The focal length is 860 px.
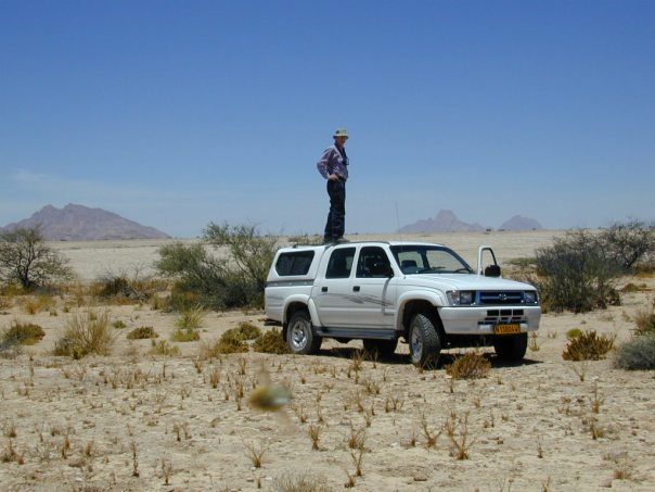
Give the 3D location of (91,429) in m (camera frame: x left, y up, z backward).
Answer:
(2.44, -1.90, -8.95)

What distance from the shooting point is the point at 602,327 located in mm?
19000

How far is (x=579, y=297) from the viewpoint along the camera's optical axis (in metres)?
22.7

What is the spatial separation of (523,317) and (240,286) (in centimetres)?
1575

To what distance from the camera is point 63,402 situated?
10.4 m

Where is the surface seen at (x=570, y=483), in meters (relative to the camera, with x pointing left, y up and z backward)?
(-1.90, -1.85, -6.73)

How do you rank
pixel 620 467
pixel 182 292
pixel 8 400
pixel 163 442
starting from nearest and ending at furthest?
1. pixel 620 467
2. pixel 163 442
3. pixel 8 400
4. pixel 182 292

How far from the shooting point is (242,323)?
72.1ft

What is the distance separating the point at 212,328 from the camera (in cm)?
2231

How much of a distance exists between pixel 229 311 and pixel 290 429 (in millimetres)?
18243

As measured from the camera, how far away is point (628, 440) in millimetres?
7922

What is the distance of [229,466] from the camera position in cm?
745

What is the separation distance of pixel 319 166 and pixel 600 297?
10.7 m

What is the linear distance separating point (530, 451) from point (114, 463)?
3705 millimetres

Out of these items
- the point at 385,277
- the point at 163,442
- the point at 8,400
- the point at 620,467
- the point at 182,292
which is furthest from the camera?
the point at 182,292

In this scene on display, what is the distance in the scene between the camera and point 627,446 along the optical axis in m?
7.71

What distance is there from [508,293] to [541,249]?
50.2 feet

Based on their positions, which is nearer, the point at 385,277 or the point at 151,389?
the point at 151,389

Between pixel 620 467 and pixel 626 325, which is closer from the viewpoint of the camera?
pixel 620 467

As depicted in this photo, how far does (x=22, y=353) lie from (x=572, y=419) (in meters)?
11.4

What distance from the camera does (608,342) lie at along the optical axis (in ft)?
43.8

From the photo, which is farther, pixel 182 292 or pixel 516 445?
pixel 182 292

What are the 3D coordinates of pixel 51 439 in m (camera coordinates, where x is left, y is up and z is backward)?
(2.72, -1.91, -8.52)
